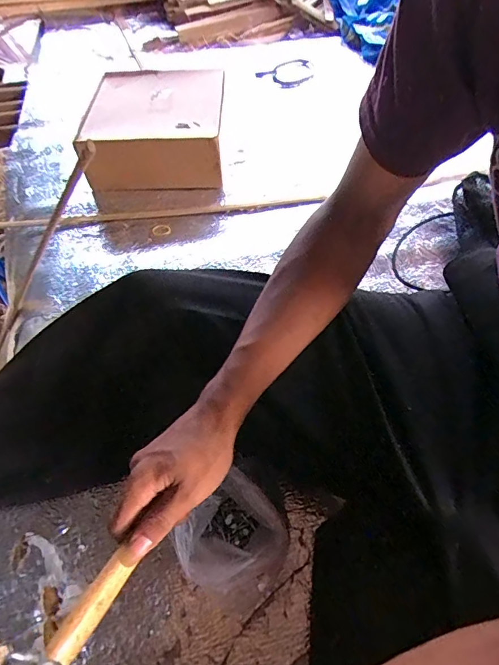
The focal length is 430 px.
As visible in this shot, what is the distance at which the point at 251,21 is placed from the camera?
48.39 inches

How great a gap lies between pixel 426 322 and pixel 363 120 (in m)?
0.206

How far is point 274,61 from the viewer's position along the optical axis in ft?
3.672

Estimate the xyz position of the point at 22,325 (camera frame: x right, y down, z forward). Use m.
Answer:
(-0.330, -0.010, 0.629)

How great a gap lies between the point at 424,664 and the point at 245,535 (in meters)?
0.194

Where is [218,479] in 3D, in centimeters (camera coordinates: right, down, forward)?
(-2.4, 11.5, 33.7)

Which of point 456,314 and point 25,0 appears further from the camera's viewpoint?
point 25,0

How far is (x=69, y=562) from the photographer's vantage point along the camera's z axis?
1.400 ft

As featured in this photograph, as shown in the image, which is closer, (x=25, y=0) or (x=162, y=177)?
(x=162, y=177)

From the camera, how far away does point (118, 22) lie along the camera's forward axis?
1325 mm

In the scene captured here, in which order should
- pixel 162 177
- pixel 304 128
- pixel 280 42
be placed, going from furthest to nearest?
pixel 280 42 > pixel 304 128 > pixel 162 177

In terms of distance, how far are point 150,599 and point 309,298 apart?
0.319 meters

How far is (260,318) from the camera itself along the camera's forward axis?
0.380 meters

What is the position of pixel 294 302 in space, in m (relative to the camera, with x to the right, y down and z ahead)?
(0.039, -0.026, 0.377)

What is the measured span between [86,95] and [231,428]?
1.161 metres

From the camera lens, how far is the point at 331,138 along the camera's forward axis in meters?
1.089

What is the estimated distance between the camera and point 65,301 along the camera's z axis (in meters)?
0.637

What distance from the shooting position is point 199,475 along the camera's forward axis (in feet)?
1.081

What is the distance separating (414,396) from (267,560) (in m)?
0.202

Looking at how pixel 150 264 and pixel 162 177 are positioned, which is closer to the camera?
pixel 150 264

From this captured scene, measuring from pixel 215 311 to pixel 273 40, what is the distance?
1088 mm

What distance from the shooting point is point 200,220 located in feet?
2.483

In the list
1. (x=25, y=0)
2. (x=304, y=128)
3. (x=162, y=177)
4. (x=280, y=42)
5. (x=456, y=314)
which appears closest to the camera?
(x=456, y=314)
